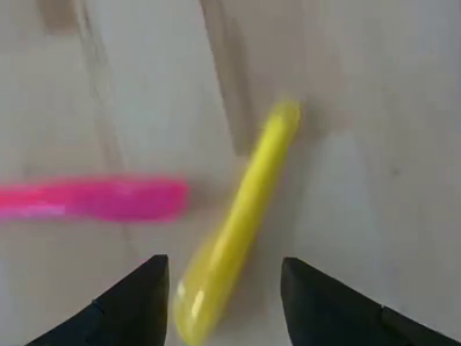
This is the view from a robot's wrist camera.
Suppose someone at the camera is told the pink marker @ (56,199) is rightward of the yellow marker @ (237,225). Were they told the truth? no
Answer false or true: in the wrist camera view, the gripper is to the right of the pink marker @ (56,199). true
